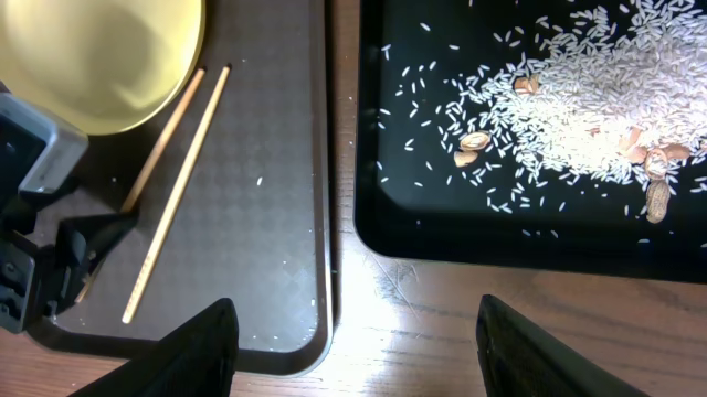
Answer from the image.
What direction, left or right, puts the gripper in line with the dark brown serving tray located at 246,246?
left
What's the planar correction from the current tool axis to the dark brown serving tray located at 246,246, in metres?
left 0.083 m, down 0.083 m
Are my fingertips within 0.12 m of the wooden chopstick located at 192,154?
no
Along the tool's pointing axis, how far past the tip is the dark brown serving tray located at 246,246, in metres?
0.171 m
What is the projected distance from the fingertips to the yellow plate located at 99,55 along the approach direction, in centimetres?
22.2 cm
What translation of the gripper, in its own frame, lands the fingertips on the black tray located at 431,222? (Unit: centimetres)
right 5.7 cm, down 5.3 cm, forward 15.6 cm
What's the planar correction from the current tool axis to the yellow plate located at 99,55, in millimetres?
left 195 mm, up 57 mm
